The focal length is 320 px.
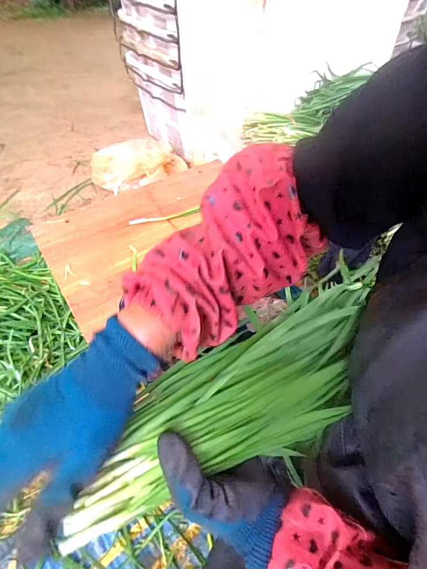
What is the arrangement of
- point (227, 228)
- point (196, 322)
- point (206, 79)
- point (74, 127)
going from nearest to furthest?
1. point (196, 322)
2. point (227, 228)
3. point (206, 79)
4. point (74, 127)

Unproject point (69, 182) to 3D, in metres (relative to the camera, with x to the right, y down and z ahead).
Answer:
(-0.599, -0.425, 1.347)

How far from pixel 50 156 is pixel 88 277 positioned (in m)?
1.051

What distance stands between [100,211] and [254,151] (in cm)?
57.3

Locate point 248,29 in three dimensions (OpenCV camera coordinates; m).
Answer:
(0.092, -0.679, 0.861)

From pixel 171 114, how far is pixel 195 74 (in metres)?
0.266

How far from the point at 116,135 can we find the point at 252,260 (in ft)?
4.883

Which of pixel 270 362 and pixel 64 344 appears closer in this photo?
pixel 270 362

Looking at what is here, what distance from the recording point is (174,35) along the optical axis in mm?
1020

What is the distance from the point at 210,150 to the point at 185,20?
0.374 metres

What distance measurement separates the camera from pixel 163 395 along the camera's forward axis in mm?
290

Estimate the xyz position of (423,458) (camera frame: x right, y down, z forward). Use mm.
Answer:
(120, 99, 185)

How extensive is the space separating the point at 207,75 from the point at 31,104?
1156 millimetres

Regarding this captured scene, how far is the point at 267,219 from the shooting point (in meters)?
0.267

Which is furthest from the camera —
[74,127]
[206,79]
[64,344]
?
[74,127]

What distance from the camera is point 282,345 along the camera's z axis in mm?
313

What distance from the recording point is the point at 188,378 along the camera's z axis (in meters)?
0.299

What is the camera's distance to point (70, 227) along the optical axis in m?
0.739

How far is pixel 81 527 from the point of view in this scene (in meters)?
0.235

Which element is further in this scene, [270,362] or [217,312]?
[270,362]

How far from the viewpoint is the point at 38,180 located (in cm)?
133.1

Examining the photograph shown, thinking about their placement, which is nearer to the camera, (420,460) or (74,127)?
(420,460)

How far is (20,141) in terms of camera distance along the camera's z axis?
148.0 cm
